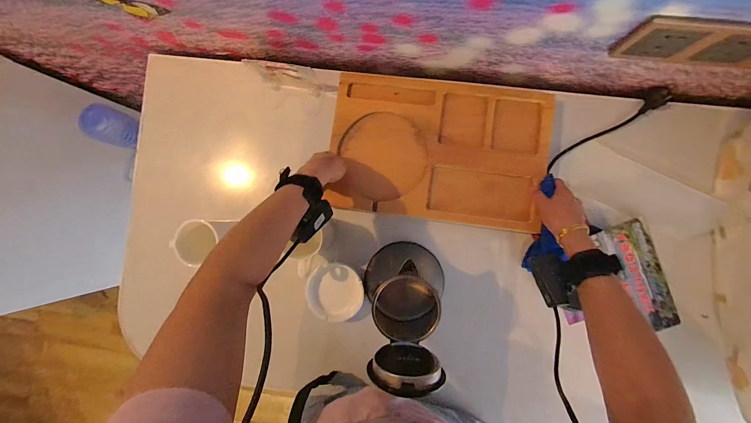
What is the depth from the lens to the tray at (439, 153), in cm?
54.7
